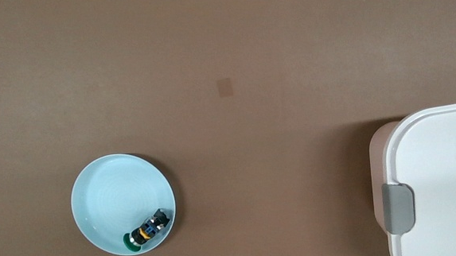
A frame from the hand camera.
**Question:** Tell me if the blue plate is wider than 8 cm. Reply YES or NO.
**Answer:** YES

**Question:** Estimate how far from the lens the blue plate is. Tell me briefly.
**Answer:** Around 55.5 cm.

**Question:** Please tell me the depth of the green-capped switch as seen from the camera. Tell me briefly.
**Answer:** It's 52.3 cm away.

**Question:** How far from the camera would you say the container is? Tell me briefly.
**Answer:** Approximately 38.1 cm.

